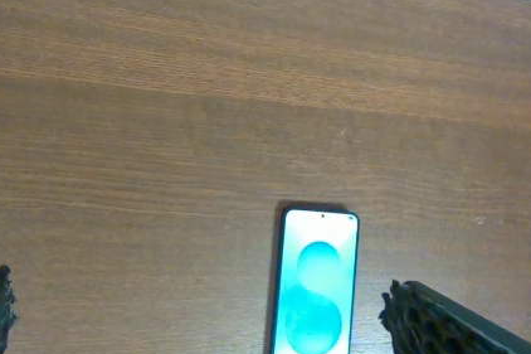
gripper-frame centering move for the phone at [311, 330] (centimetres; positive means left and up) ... [-9.3, -22.8]
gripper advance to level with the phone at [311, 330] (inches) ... 7.3
